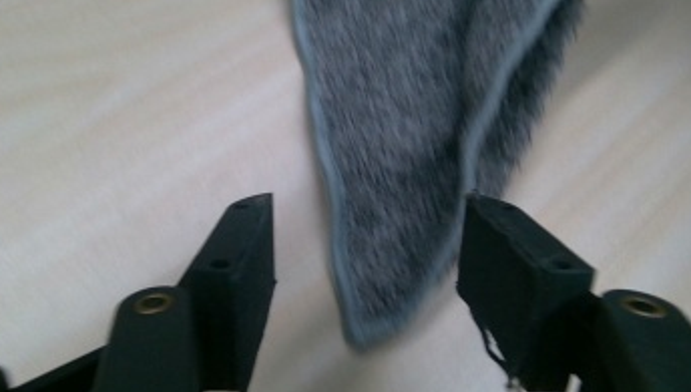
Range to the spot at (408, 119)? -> 17.2 cm
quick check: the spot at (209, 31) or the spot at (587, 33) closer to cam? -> the spot at (209, 31)
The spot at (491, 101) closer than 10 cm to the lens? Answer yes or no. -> no
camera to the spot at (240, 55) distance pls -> 17.6 cm
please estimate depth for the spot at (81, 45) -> 16.8 cm
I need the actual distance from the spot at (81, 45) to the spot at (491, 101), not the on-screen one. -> 16.2 cm
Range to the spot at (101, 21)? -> 17.5 cm
